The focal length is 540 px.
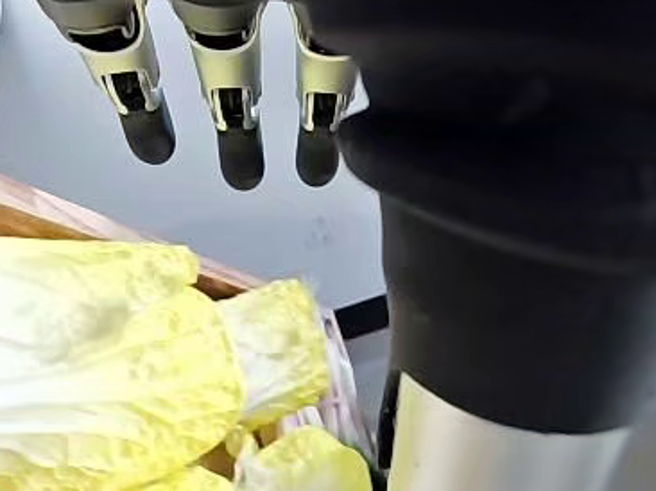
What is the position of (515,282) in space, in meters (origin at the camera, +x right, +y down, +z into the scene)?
(0.019, 0.004, 0.055)

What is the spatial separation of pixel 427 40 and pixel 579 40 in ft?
0.043

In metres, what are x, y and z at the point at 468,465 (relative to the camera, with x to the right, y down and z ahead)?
(0.018, 0.029, 0.069)

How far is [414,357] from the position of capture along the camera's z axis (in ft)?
0.230

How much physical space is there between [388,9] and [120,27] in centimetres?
9.9

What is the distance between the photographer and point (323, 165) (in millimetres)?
183

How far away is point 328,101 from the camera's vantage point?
174 millimetres

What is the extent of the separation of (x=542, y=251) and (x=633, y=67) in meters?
0.017

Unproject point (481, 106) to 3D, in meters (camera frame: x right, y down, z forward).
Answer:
(0.014, -0.013, 0.050)

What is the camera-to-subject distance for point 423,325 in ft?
0.217

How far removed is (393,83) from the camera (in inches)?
2.19

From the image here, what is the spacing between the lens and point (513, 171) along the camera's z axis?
48 mm

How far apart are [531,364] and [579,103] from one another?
0.029m

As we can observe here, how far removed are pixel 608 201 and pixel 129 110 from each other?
16.1 centimetres

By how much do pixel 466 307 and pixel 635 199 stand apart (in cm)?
2.1

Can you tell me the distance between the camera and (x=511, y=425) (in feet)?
0.209

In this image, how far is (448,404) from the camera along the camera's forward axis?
0.069 metres

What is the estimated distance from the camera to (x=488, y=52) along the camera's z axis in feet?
0.152
